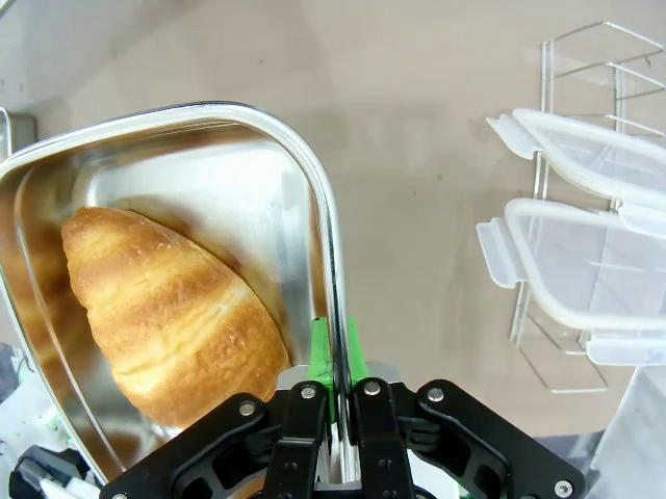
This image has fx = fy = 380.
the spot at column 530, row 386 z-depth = 14.7 in
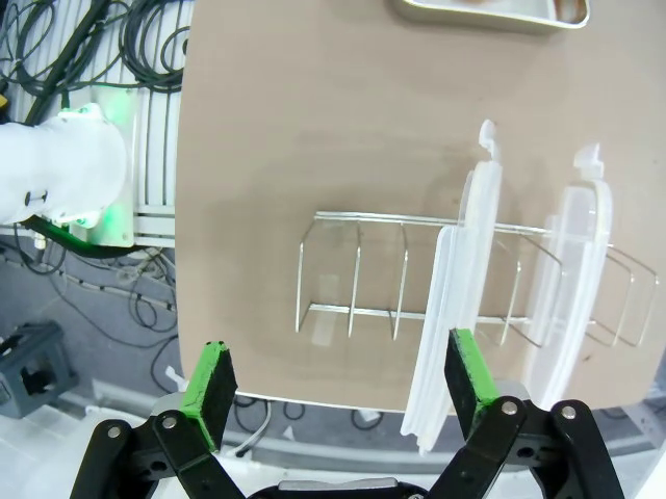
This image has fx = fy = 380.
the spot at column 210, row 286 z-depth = 14.3 in
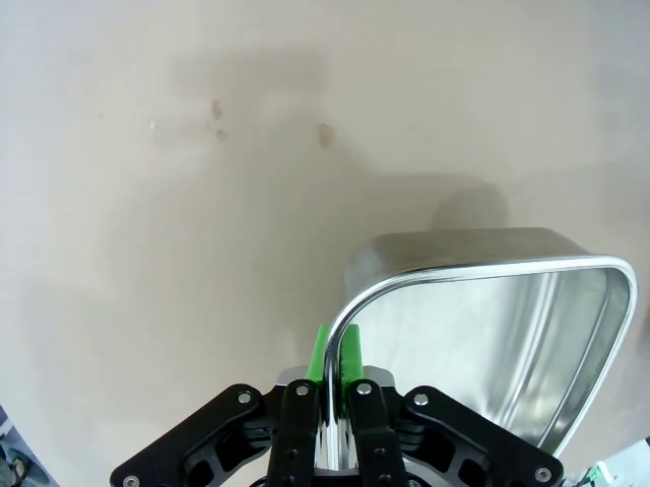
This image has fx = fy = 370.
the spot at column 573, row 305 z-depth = 6.4 in
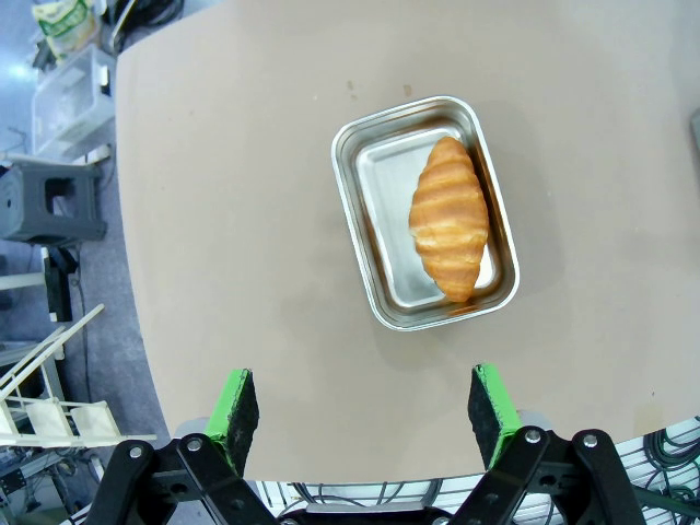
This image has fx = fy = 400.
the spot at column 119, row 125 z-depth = 17.7 in
